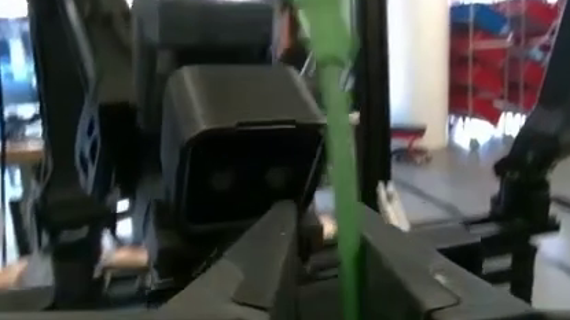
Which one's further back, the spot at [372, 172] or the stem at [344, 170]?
the spot at [372, 172]
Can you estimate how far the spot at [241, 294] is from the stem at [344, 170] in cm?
3.9 centimeters
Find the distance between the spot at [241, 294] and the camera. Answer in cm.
6.3 centimeters
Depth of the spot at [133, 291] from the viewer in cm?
51.1 centimeters
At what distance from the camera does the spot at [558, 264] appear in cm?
210.7 centimeters
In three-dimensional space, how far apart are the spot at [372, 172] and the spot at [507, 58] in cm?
462.2 centimeters
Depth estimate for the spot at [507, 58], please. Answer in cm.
451.6 centimeters
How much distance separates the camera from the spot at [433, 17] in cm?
447.2 centimeters
